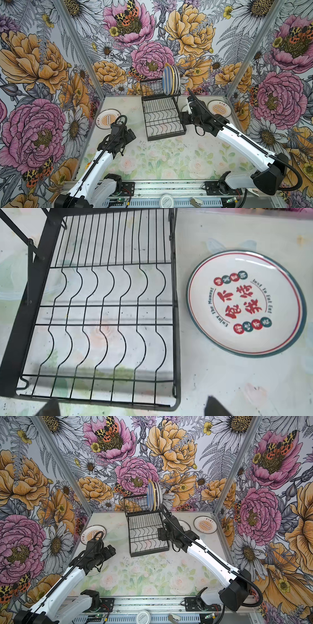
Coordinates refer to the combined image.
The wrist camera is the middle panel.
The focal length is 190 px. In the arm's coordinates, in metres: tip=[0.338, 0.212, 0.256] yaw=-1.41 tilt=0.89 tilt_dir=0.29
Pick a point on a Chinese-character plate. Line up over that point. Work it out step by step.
Chinese-character plate: at (245, 304)
Going straight down, the gripper lands at: (153, 394)
Gap right in the picture ≈ 0.181 m
Gap up in the picture ≈ 0.143 m
Picture right, in the arm's axes = (cos(yaw), sin(yaw)) = (cos(-1.41), sin(-1.41)) = (0.160, -0.987)
Picture up, in the arm's axes = (-sin(yaw), cos(yaw)) = (0.987, 0.160)
Move = gap right × picture right + gap up × picture up = 0.181 × (0.160, -0.987) + 0.143 × (0.987, 0.160) = (0.170, -0.156) m
New position = tip + move = (0.338, 0.212) + (0.170, -0.156) = (0.508, 0.056) m
Length of the move = √(0.170² + (-0.156)²) = 0.231 m
Lined up before the move (within 0.02 m)? 0.231 ≥ 0.02, so no
